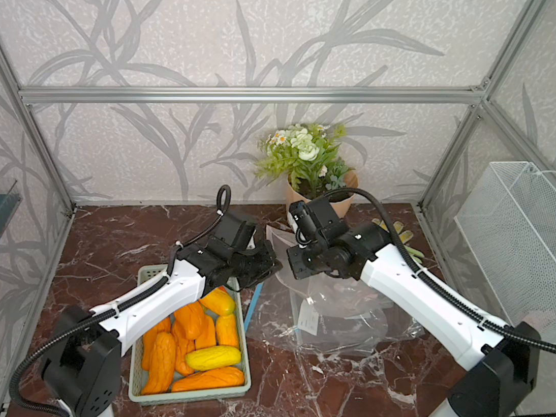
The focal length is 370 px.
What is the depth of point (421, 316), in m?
0.499
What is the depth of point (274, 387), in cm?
86.0
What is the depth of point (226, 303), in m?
0.906
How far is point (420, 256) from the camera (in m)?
1.091
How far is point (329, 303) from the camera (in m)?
0.913
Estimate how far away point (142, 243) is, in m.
1.129
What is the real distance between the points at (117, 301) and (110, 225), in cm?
72.3
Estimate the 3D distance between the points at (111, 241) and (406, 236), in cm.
89.9
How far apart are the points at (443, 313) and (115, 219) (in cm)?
96.9
